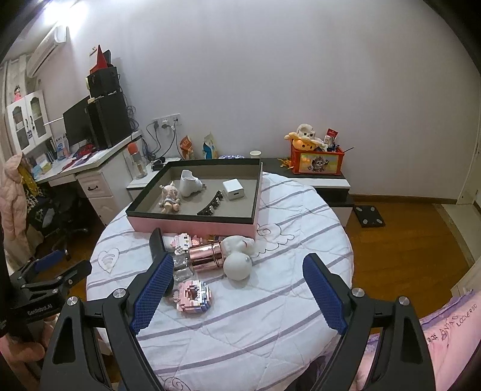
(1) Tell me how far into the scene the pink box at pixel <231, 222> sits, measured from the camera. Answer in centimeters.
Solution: Roughly 32.0 centimeters
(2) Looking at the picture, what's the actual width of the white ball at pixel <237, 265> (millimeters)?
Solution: Roughly 42 millimeters
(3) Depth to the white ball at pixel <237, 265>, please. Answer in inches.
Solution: Roughly 10.4 inches
